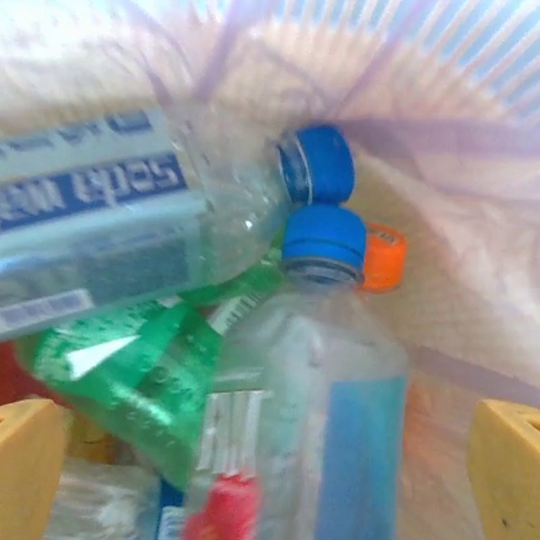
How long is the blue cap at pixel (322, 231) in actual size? About 0.027 meters.
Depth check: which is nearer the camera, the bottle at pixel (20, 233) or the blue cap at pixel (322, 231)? The bottle.
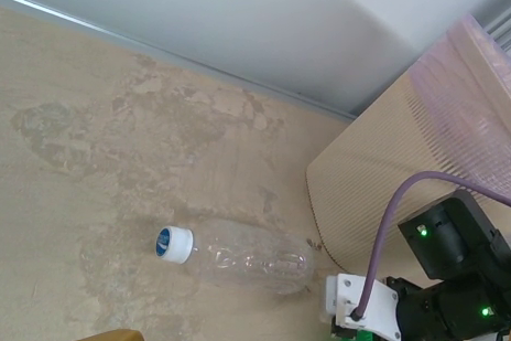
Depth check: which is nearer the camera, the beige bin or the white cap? The white cap.
